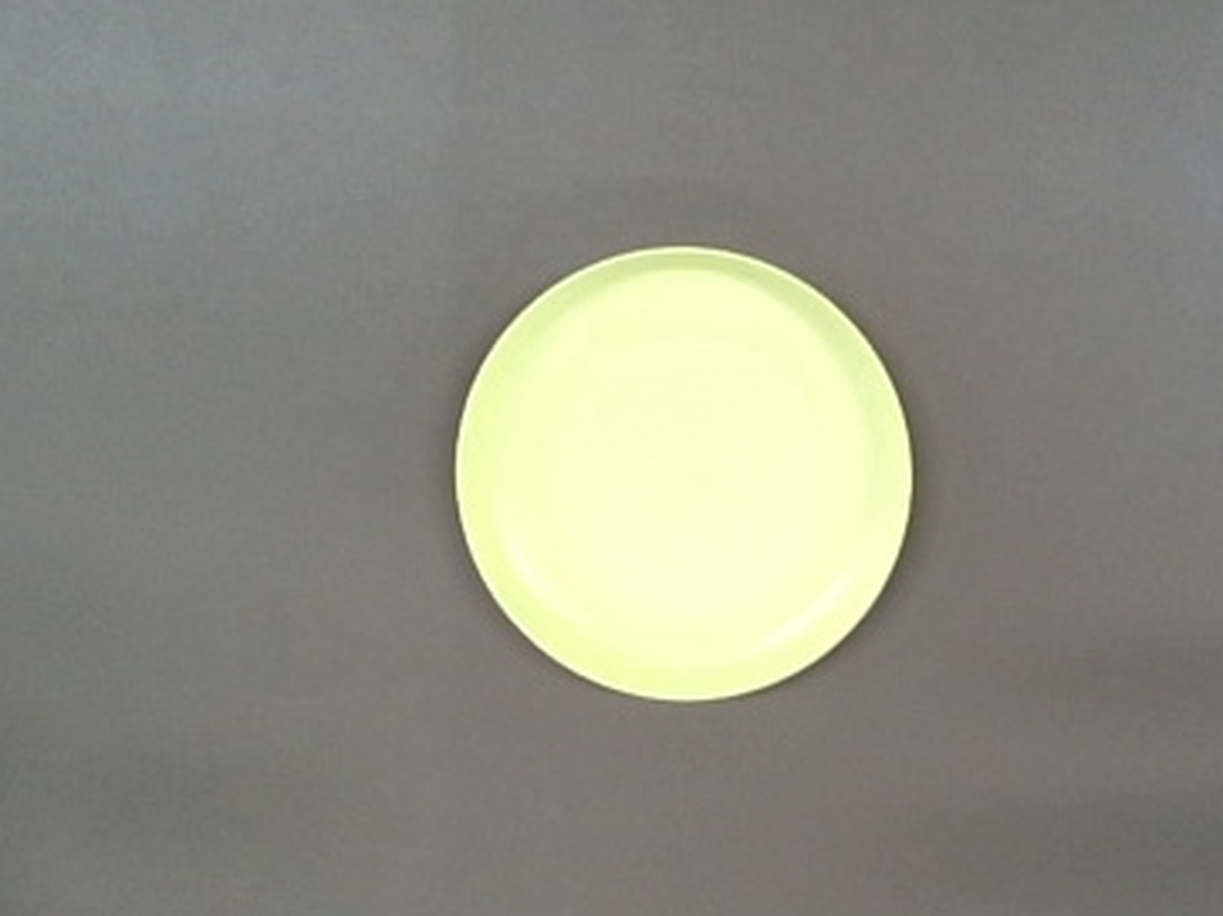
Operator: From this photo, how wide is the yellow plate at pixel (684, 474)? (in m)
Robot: I'd say 0.187 m.
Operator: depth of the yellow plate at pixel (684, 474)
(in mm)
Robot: The camera is 547 mm from the yellow plate at pixel (684, 474).
